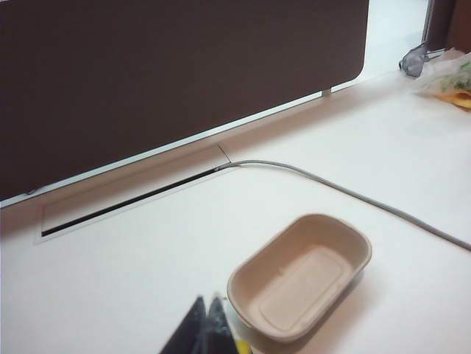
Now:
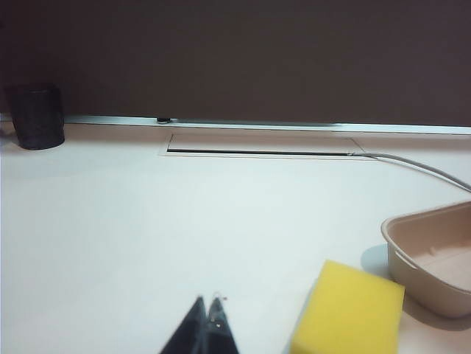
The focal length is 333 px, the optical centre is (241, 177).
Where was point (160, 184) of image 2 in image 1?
[42, 287]
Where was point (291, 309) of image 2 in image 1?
out of view
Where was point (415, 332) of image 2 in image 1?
out of view
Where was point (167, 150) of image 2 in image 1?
[41, 233]
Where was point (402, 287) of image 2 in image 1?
[246, 342]
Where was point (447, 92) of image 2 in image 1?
[285, 75]
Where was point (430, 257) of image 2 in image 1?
[279, 278]
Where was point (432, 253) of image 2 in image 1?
[281, 273]
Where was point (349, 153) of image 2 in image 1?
[216, 168]
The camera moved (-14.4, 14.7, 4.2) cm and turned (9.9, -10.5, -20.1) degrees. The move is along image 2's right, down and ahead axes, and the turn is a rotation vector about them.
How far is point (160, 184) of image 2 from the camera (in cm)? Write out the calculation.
Match in image 1: (42, 287)
Lens distortion: small
Without the rotation = (42, 287) rotated by (-9.9, 10.5, 20.1) degrees = (75, 276)
Shift in y = 276 - 184 = 92 px
Pixels from centre = 276 - 177 = 99 px
Depth = (focal length * move down - pixels from centre * move ahead) / shift = (333 * 14.7 - 99 * 4.2) / 92 = (4895.1 - 415.8) / 92 = 4479.3 / 92 = 48.7 cm
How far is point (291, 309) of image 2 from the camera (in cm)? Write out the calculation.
Match in image 1: out of view, so can't triangulate
Estimated depth ~ 30.1 cm
